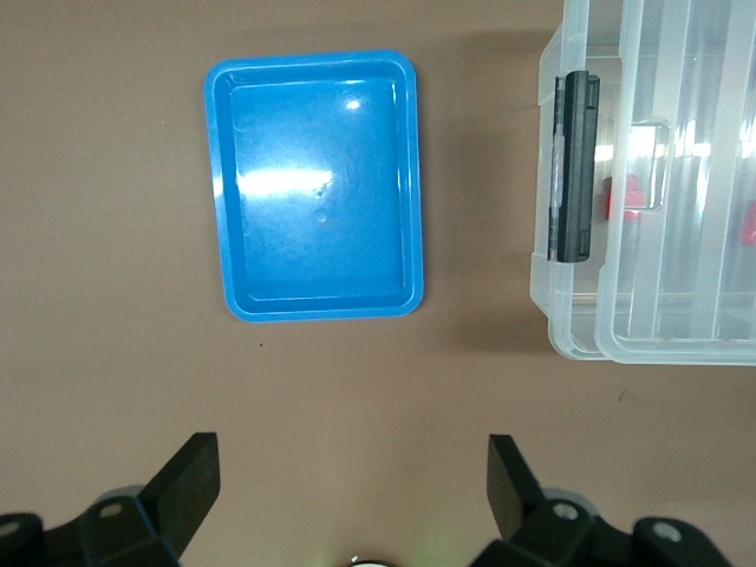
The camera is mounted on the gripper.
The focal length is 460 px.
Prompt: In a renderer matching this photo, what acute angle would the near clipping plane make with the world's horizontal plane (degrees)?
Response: 9°

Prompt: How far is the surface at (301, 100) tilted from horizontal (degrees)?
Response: 0°

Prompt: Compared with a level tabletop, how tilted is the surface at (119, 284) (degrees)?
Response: 0°

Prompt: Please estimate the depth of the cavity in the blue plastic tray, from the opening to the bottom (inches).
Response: 1.1 inches

